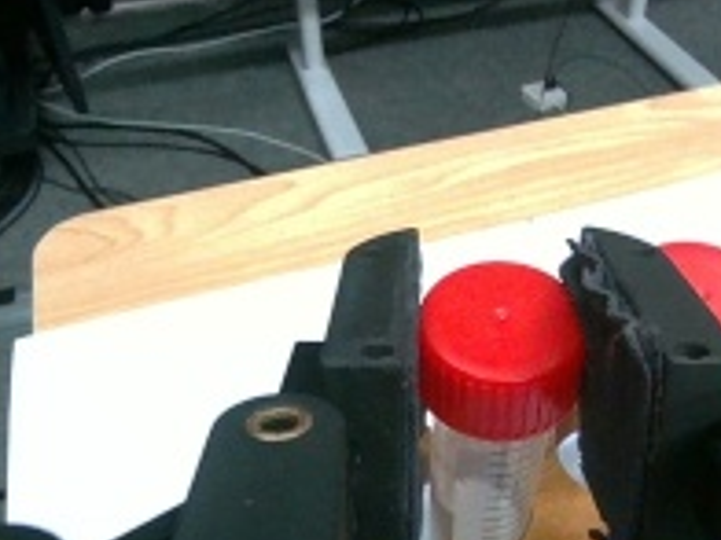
between the spot at (x=535, y=5) and the spot at (x=711, y=438) which is further from camera
The spot at (x=535, y=5).
Of the two, the spot at (x=583, y=277) and the spot at (x=406, y=86), which is closest to the camera?
The spot at (x=583, y=277).
What's the distance to the spot at (x=527, y=339) from the camera position?
84 millimetres.
The spot at (x=711, y=438) is how far from the spot at (x=704, y=424)?
2 millimetres.
Work out how far the spot at (x=704, y=424) is from the camera's viewpoint.
71 millimetres.
If I drew a straight line from the spot at (x=527, y=339) to the spot at (x=332, y=189), how long would it be?
307 millimetres.
How much distance separates the camera from the spot at (x=332, y=189)?
386 millimetres.
